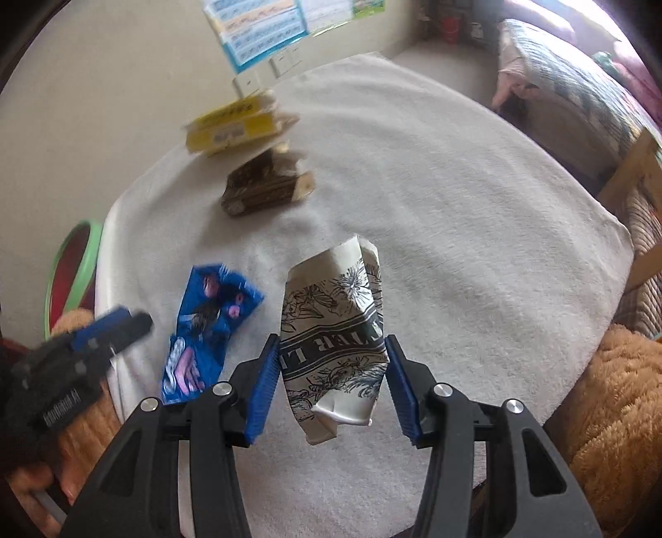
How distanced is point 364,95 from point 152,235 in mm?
322

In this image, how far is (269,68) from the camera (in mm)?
640

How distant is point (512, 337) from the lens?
14.1 centimetres

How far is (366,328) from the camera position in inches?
3.88

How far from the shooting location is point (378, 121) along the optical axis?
24.3 cm

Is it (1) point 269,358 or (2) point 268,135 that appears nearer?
(1) point 269,358

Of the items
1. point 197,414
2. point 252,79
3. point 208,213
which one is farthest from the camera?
point 252,79

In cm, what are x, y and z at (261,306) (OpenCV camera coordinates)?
(-5.2, 2.1, 18.4)

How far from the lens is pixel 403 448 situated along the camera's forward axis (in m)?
0.130

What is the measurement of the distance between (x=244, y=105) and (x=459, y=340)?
306 millimetres

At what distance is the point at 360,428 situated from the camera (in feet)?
0.461

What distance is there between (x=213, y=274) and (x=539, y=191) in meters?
0.298

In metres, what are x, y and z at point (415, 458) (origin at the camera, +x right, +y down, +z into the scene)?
(0.053, 0.114, 0.126)

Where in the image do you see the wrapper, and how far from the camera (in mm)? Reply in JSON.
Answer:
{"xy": [207, 318], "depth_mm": 161}

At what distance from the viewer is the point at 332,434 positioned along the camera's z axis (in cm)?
10.2

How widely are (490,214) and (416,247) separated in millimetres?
76

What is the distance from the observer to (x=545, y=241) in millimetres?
158

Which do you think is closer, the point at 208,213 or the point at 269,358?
the point at 269,358
